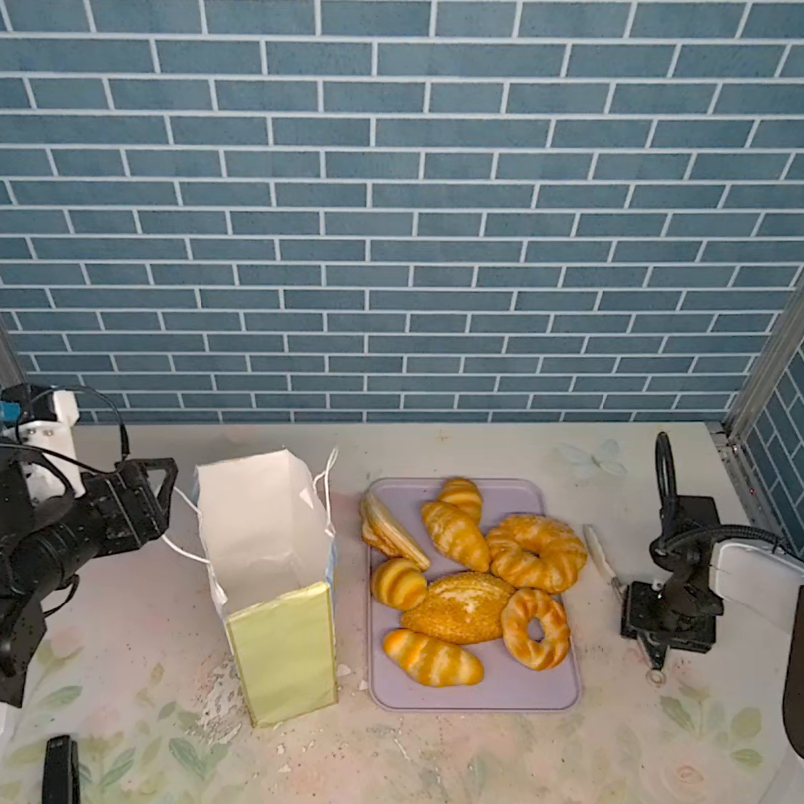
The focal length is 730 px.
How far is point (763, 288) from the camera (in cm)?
108.4
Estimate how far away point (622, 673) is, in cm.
95.8
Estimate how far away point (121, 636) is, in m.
0.990
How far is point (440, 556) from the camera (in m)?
1.064
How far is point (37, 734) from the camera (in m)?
0.901
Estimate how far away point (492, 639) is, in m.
0.965
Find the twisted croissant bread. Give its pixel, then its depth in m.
(454, 522), 1.035 m
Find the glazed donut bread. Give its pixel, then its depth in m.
(540, 604), 0.960 m
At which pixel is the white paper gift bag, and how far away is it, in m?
(264, 537), 0.975 m
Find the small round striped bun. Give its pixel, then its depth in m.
(400, 584), 0.968 m
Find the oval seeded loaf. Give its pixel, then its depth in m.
(458, 608), 0.959 m
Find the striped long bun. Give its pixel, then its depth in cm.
(435, 663), 92.1 cm
